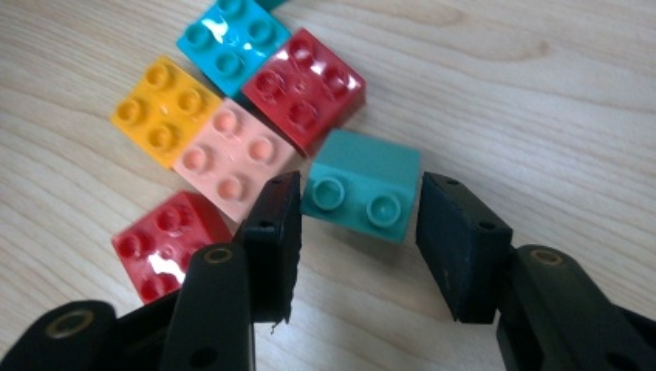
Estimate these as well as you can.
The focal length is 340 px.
Which of the blue block at pixel 361,187 or the yellow brick at pixel 160,116 does not have the other one to its right, from the camera's view? The blue block
After rotating the image 180 degrees, is the yellow brick at pixel 160,116 on the right or left of the blue block at pixel 361,187? Right
Going from the bottom of the image toward the top, which do you get to later: the yellow brick at pixel 160,116 or the blue block at pixel 361,187? The yellow brick
